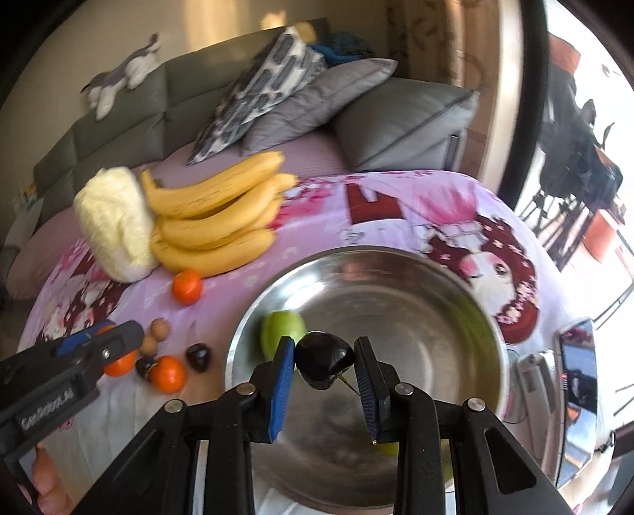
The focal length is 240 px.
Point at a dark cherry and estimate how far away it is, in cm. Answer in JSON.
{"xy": [322, 356], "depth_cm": 11.3}
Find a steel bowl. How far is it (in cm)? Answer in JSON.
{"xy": [423, 322], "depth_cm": 21.8}
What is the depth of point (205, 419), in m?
0.07
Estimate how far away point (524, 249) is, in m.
0.25
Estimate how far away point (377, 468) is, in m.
0.14
